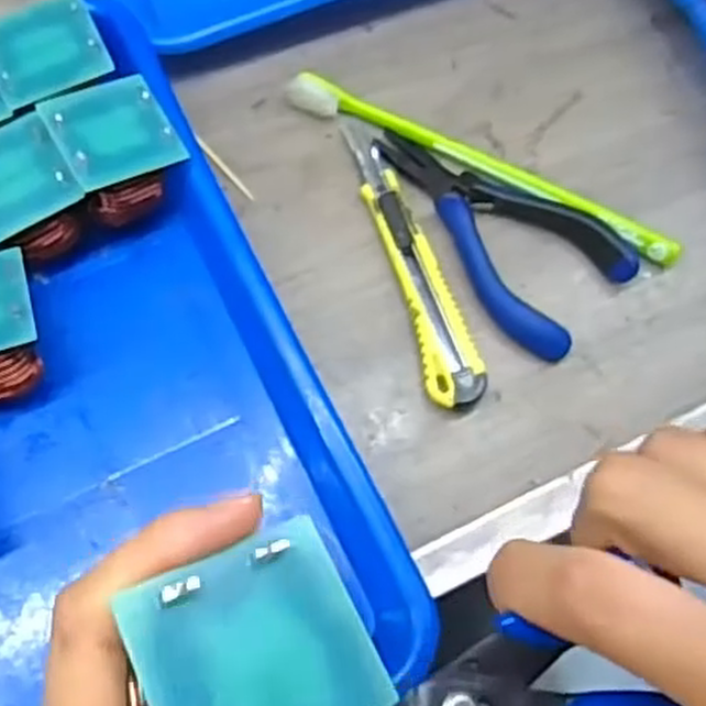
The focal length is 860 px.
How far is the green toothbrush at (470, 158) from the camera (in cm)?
39.2
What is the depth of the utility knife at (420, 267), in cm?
37.9
